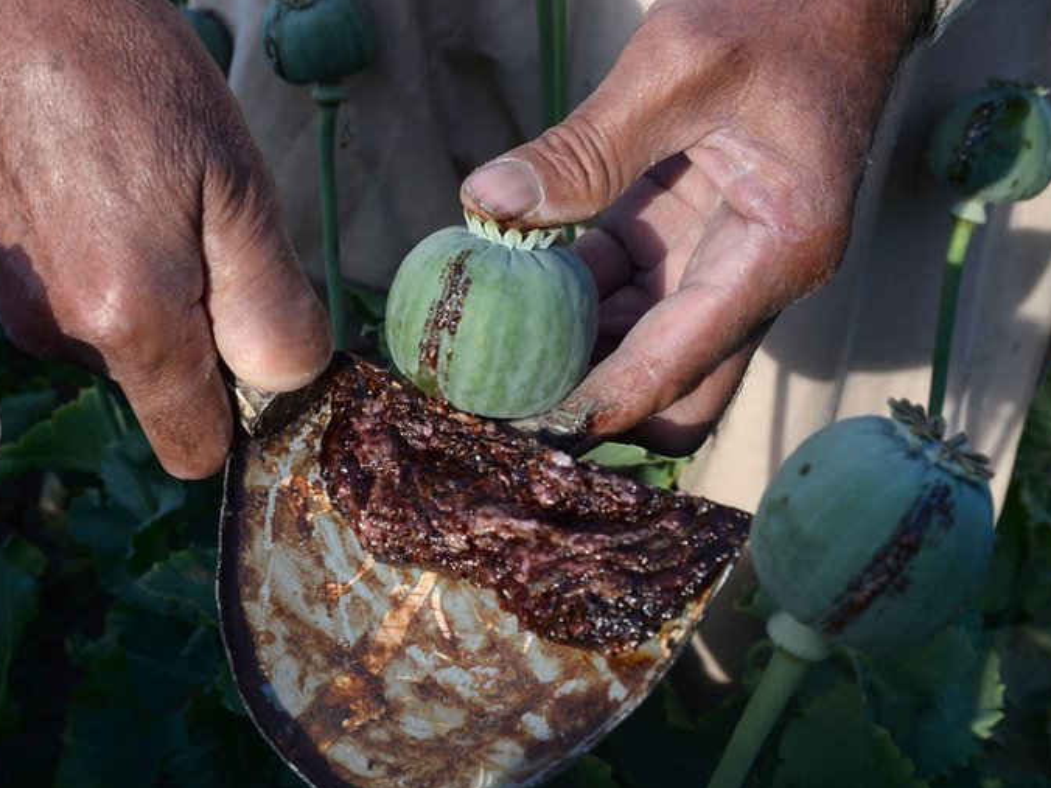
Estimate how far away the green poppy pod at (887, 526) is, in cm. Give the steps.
Edges: (892, 400), (890, 650)
Physical size ≈ 4.4 cm
Apparent size = √((892 - 890)² + (650 - 400)²) = 250 px
Focal length ≈ 1460 px
Depth = focal length × physical size / apparent size = 1460 × 4.4 / 250 = 25.7 cm
